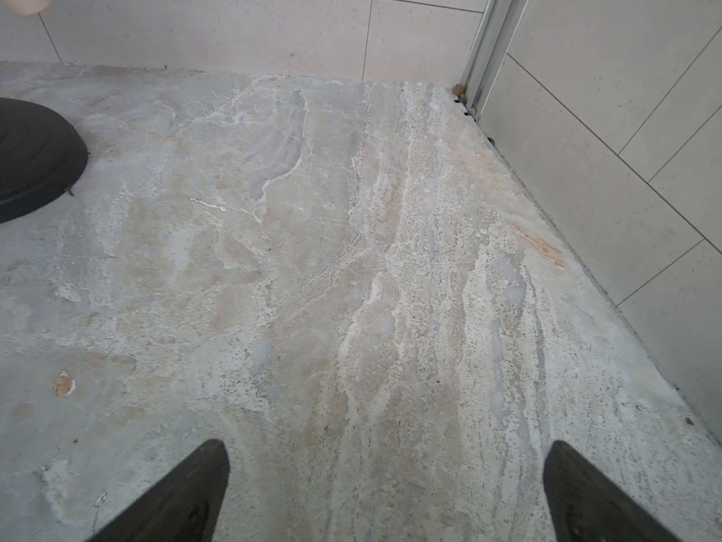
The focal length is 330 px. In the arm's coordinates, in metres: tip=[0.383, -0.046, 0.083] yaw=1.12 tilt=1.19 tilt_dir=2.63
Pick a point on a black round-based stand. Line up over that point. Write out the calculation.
Black round-based stand: pixel (8, 153)
Going straight down, the gripper lands at: (348, 504)
Error right in the picture: about -0.229 m
Error up in the picture: about 0.168 m
Picture right, in the arm's axes = (cos(yaw), sin(yaw)) = (cos(1.12), sin(1.12)) = (0.436, 0.900)
Picture up, in the arm's axes = (-sin(yaw), cos(yaw)) = (-0.900, 0.436)
Move = error right * picture right + error up * picture up = -0.229 * (0.436, 0.900) + 0.168 * (-0.900, 0.436) = (-0.251, -0.133) m
New position = tip + move = (0.383, -0.046) + (-0.251, -0.133) = (0.132, -0.179) m
Distance to move = sqrt((-0.251)^2 + (-0.133)^2) = 0.284 m
Already lined up (within 0.02 m)? 0.284 >= 0.02, so no
